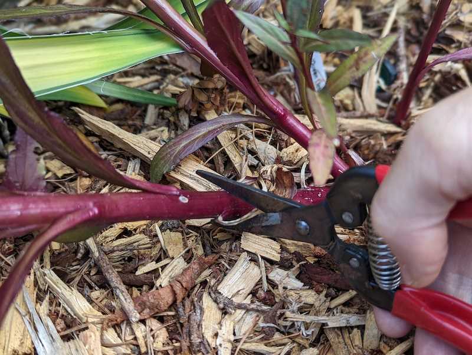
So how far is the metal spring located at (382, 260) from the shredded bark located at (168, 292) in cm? 10.4 centimetres
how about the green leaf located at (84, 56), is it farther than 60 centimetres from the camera no
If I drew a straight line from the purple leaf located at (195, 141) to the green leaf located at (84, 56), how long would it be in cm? 7.2 centimetres
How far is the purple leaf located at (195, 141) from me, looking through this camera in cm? 38.7 centimetres
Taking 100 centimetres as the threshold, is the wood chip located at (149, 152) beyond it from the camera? no
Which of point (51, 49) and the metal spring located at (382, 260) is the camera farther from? point (51, 49)
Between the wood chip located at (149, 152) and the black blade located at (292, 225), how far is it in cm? 10.0 centimetres
